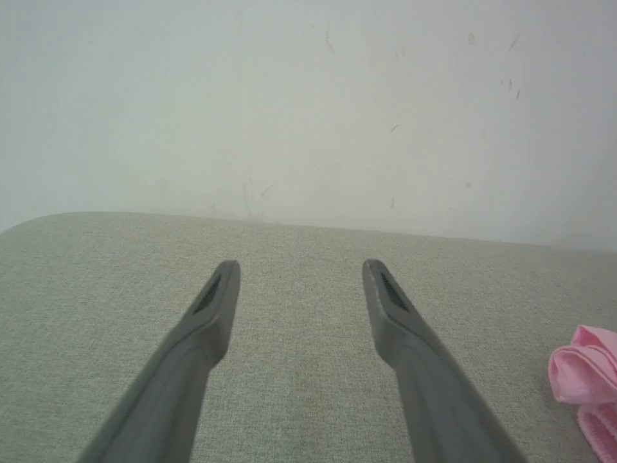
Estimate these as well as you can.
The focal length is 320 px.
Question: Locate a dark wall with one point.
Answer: I don't see a dark wall.

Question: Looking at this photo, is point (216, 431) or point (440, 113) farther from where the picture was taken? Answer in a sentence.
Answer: Of point (216, 431) and point (440, 113), the one farther from the camera is point (440, 113).

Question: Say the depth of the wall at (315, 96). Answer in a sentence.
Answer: The distance from the camera to the wall at (315, 96) is 48.3 centimeters.

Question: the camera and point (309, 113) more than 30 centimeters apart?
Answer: yes

